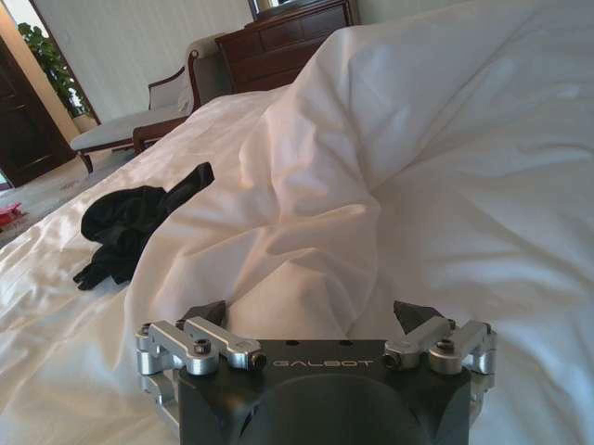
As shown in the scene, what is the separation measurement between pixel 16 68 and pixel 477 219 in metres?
5.700

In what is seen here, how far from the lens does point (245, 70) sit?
316.9 centimetres

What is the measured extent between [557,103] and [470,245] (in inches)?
7.94

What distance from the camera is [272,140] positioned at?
0.339 meters

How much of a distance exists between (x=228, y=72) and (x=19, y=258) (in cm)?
284.0

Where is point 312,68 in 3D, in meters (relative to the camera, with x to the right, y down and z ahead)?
(0.018, -0.141, 0.326)

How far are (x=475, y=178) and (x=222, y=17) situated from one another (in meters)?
3.725

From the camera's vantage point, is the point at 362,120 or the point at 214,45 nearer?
the point at 362,120

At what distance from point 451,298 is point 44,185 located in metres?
4.911

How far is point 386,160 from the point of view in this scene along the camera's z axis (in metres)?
0.350

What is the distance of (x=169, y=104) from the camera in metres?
3.925

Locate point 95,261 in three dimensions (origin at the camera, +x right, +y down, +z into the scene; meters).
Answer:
(-0.335, 0.063, 0.613)

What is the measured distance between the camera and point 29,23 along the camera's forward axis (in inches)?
166.47

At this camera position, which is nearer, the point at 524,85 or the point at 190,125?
the point at 524,85

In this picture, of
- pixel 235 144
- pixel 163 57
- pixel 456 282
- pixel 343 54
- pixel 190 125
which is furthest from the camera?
pixel 163 57

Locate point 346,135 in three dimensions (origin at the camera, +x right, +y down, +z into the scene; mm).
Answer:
(45, -75, 303)

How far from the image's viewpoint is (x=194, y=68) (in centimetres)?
301.1

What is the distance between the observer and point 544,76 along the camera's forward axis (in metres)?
0.381

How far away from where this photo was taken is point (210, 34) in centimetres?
353.9

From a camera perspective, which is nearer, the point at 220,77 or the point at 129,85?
the point at 220,77

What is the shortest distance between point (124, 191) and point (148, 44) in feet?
12.071

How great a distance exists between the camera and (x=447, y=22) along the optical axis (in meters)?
0.347

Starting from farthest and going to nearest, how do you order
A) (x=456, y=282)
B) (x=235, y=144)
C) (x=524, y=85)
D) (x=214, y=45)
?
(x=214, y=45)
(x=235, y=144)
(x=524, y=85)
(x=456, y=282)
